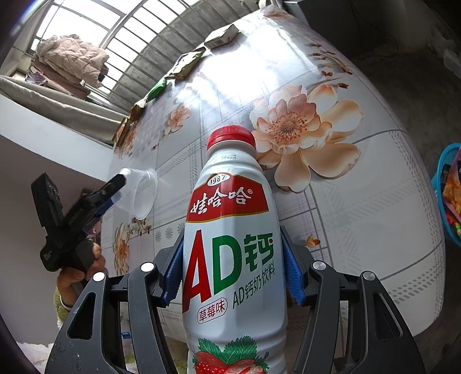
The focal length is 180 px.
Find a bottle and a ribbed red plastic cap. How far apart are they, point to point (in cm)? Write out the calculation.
Bottle: at (234, 296), depth: about 6.7 cm
Ribbed red plastic cap: at (232, 131), depth: about 12.7 cm
Difference in the image plane: about 9.0 cm
Depth difference = 12.7 - 6.7 = 6.0 cm
Total distance = sqrt(difference in the image plane^2 + depth difference^2) = sqrt(9.0^2 + 6.0^2) = 10.8 cm
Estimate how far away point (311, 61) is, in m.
0.146
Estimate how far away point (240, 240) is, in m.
0.080
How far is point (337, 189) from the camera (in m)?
0.108
